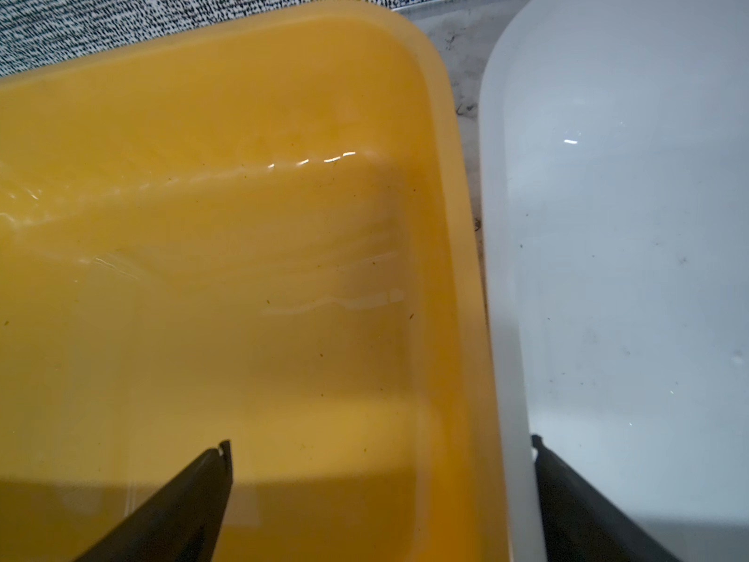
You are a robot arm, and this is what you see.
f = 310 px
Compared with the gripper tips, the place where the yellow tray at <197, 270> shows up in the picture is higher.
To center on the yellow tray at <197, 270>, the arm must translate left.
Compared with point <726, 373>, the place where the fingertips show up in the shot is lower.
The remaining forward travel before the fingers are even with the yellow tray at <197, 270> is 4.1 in.
